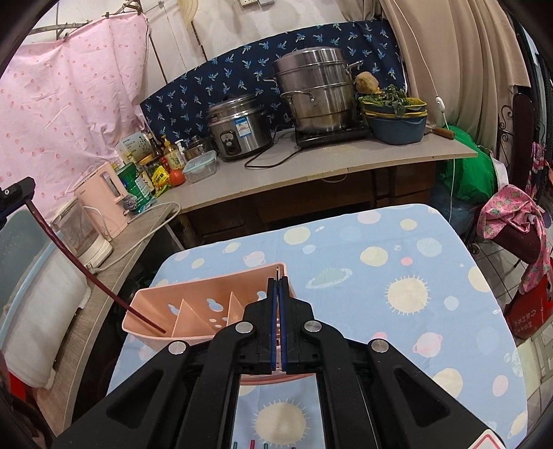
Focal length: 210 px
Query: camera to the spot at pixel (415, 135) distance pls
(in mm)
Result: Roughly 553 mm.
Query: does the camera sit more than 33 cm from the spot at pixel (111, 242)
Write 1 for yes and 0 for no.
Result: 1
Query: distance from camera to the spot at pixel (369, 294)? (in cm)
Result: It's 28.1 cm away.
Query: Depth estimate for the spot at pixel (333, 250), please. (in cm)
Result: The spot at pixel (333, 250) sits about 37.3 cm away.
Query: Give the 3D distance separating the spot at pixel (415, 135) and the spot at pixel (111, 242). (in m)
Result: Looks like 1.111 m.
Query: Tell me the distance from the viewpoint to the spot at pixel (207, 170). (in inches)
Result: The depth is 31.7 in.
